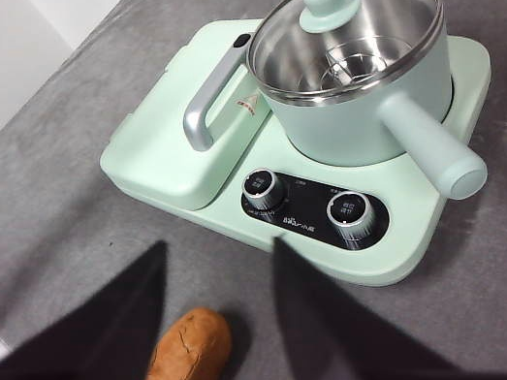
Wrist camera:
Compare the potato and the lid at (322, 55): which is nearer the fingertips?
A: the potato
B: the lid
A
